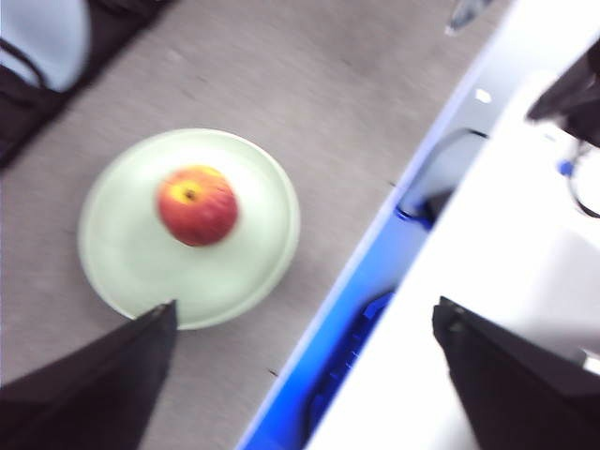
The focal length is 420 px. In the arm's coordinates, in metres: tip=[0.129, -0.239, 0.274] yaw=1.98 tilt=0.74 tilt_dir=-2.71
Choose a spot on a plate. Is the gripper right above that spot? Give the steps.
Plate: at (123, 253)
Spot straight below the gripper: (313, 368)
Offset right in the picture: about -0.184 m
Offset up in the picture: about 0.107 m
Picture right, in the arm's axes = (cos(yaw), sin(yaw)) = (cos(1.98), sin(1.98)) = (-0.398, 0.917)
Picture up, in the arm's axes = (-sin(yaw), cos(yaw)) = (-0.917, -0.398)
Move = offset right * picture right + offset up * picture up = -0.184 * (-0.398, 0.917) + 0.107 * (-0.917, -0.398) = (-0.025, -0.211) m
Target = tip + move = (0.129, -0.239) + (-0.025, -0.211) = (0.104, -0.450) m
Distance to move = sqrt((-0.025)^2 + (-0.211)^2) = 0.212 m
Lined up (within 0.02 m)? 0.212 >= 0.02, so no
